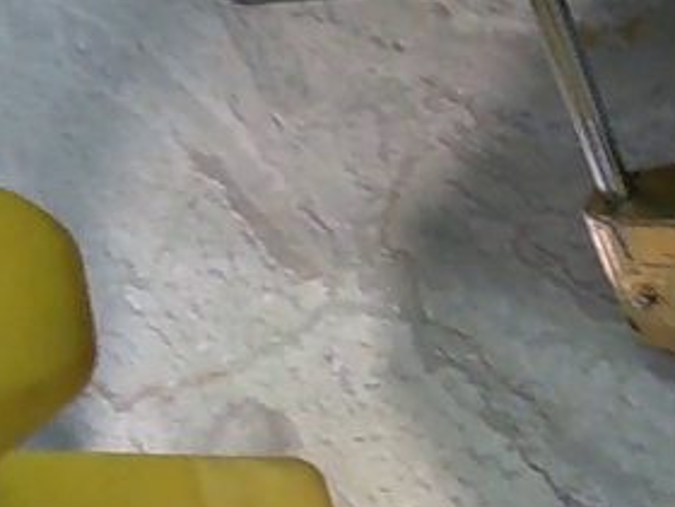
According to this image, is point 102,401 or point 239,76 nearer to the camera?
point 239,76

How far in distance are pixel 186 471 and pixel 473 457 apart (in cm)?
4.8

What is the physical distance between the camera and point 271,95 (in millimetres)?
201

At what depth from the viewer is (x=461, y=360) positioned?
16.3cm

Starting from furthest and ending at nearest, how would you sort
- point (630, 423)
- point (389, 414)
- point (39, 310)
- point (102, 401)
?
point (102, 401)
point (389, 414)
point (630, 423)
point (39, 310)

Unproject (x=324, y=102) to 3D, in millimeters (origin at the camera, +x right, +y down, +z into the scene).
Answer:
(-2, -30, 190)

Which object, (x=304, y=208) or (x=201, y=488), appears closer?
(x=201, y=488)

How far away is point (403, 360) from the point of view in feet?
0.56

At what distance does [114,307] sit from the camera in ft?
0.75

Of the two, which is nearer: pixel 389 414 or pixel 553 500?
pixel 553 500

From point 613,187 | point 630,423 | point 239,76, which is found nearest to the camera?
point 613,187

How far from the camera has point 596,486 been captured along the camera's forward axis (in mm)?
144

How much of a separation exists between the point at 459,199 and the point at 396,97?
0.03 metres

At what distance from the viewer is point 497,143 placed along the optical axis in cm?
16.2

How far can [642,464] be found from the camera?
0.456 ft

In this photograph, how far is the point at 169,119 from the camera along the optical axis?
0.22m

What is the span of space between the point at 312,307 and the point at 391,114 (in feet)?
0.13

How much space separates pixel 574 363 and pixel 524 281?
17 mm

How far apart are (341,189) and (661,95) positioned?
66mm

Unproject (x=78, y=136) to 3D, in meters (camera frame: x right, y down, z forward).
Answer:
(-0.062, -0.028, 0.244)

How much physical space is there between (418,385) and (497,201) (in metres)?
0.04

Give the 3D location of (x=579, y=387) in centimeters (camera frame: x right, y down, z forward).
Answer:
(3.9, 2.2, 14.7)

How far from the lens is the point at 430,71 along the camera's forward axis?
0.570ft
